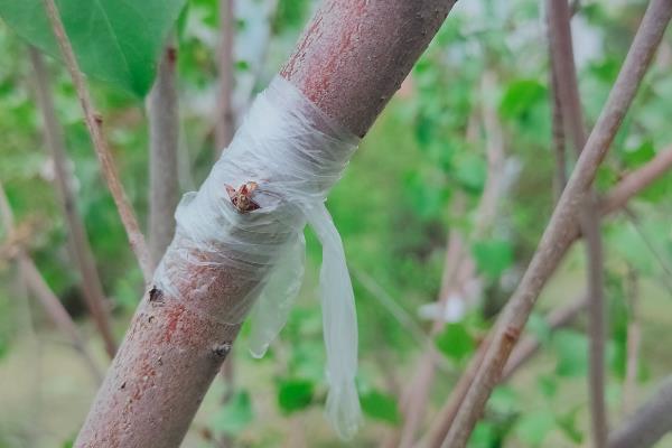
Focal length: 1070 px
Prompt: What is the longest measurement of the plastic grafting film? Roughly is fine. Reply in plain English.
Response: Estimated 13 centimetres.

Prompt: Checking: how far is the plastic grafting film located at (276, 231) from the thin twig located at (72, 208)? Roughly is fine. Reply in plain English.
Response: Best guess: 26 centimetres.

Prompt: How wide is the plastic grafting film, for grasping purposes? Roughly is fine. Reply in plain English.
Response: The plastic grafting film: about 6 centimetres.

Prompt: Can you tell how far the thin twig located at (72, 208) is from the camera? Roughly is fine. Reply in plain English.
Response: About 61 centimetres from the camera.

